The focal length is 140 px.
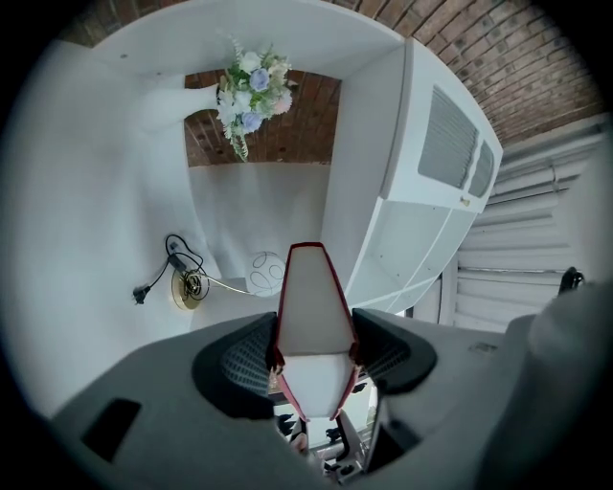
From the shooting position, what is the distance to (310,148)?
2.472ft

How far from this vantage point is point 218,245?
75.7 centimetres

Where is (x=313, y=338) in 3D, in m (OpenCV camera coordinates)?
(0.002, 0.054, 0.072)

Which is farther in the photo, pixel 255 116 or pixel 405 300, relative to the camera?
pixel 405 300

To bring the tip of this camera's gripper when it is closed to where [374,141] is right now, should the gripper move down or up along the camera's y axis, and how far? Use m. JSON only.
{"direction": "up", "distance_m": 0.247}

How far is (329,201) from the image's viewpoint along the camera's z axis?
0.47 metres

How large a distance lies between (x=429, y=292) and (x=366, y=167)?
5.716 feet

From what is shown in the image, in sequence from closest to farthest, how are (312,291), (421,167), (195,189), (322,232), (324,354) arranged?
(324,354) → (312,291) → (421,167) → (322,232) → (195,189)

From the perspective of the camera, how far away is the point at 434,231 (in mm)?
401

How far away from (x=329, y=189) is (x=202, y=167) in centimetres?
86.4

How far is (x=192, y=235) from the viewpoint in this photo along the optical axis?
408 millimetres

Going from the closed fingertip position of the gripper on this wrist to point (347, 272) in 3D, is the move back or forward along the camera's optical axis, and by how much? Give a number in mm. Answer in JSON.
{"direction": "forward", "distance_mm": 281}

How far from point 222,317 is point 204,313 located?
2.91 inches

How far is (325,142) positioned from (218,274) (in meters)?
0.85

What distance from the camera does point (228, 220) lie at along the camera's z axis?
77.3 cm

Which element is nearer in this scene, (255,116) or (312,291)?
(312,291)

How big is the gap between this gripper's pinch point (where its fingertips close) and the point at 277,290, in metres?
0.31

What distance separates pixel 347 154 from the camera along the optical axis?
33.1 centimetres

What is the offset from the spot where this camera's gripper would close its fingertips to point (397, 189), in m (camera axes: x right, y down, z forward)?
(0.149, -0.147, 0.117)

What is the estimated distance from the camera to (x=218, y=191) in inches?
30.07

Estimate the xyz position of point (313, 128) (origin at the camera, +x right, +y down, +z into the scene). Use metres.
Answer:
(0.018, -0.553, 0.594)

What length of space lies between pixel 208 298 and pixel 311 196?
30.56 inches

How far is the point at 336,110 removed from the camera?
18.99 inches

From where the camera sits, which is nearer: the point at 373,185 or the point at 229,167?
the point at 373,185

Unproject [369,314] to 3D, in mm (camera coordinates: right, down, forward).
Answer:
(35, 43, 78)

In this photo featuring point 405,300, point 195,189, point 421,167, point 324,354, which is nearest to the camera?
point 324,354

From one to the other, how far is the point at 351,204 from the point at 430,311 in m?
1.80
